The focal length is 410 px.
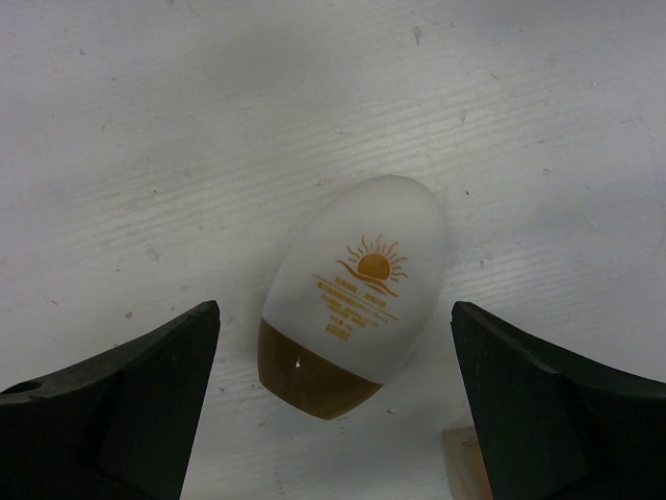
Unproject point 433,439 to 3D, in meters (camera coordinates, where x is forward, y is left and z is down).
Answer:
(0.179, -0.042, 0.082)

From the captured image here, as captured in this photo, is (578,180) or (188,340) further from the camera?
(578,180)

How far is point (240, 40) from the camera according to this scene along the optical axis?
0.167 m

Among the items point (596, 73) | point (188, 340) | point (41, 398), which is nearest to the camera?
point (41, 398)

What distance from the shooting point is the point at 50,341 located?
7.00 inches

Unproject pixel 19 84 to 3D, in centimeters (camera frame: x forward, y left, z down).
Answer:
(17.0, 13.4, -7.0)

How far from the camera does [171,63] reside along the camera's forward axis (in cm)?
16.8

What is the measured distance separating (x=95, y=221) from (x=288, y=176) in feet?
0.280

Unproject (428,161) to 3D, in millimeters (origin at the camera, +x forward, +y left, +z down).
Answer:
(170, -37, -38)

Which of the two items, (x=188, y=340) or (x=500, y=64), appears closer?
(x=188, y=340)

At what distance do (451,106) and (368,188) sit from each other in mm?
49

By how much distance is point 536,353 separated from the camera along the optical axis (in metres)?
0.094

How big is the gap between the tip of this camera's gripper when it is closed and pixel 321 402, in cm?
3.5

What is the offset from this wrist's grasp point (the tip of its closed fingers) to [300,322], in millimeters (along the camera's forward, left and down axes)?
(3, 12, 2)

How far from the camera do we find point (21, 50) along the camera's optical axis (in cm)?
16.9

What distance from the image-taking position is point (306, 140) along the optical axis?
170 mm

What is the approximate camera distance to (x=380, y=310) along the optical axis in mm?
152

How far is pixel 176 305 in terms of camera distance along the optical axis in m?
0.176

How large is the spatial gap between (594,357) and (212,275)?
0.169 metres

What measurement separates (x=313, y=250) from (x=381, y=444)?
0.093 metres

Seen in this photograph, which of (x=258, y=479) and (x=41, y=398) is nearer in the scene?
(x=41, y=398)

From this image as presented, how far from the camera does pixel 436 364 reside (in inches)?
6.95

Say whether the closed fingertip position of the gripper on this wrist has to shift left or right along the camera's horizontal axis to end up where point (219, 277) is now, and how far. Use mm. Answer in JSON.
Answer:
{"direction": "left", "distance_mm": 49}

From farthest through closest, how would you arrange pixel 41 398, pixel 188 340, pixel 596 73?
pixel 596 73 > pixel 188 340 > pixel 41 398

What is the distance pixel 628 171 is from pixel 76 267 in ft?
0.781

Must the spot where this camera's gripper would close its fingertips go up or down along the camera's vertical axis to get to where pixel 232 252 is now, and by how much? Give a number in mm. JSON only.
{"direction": "up", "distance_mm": 23}

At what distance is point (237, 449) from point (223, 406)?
0.068 ft
